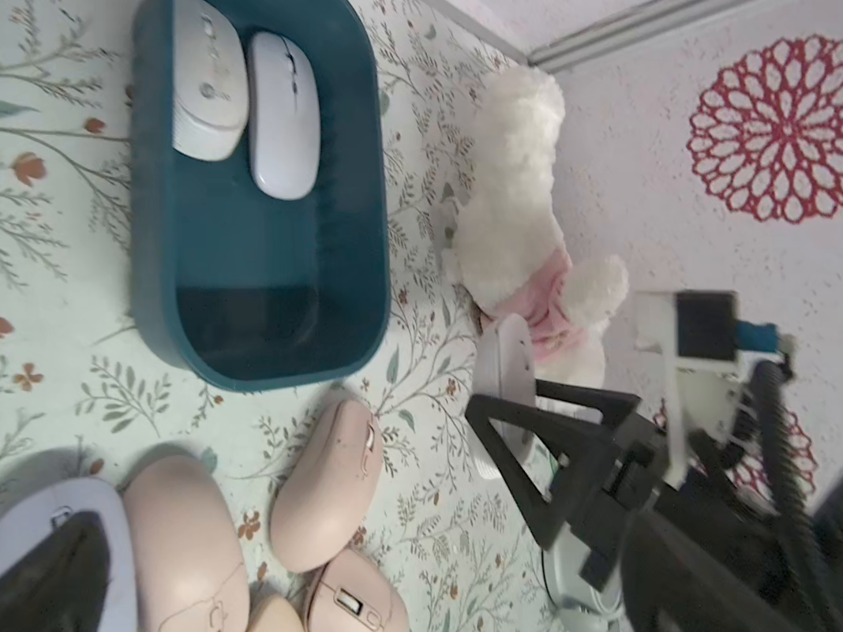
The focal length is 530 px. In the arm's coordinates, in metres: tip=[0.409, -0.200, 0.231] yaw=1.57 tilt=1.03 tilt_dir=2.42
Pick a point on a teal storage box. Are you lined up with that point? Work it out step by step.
Teal storage box: at (259, 276)
Where the gripper would land if lowered straight down: (9, 440)
Error right in the picture ≈ 0.131 m
Error up in the picture ≈ 0.087 m
Picture right, in the arm's axes = (cos(yaw), sin(yaw)) = (cos(1.57), sin(1.57)) = (0.001, 1.000)
Picture up, in the arm's axes = (-sin(yaw), cos(yaw)) = (-1.000, 0.001)
Move = error right × picture right + error up × picture up = 0.131 × (0.001, 1.000) + 0.087 × (-1.000, 0.001) = (-0.087, 0.131) m
Target = tip + move = (0.409, -0.200) + (-0.087, 0.131) = (0.322, -0.069) m
Length of the move = √((-0.087)² + 0.131²) = 0.157 m
Lined up (within 0.02 m)? 0.157 ≥ 0.02, so no
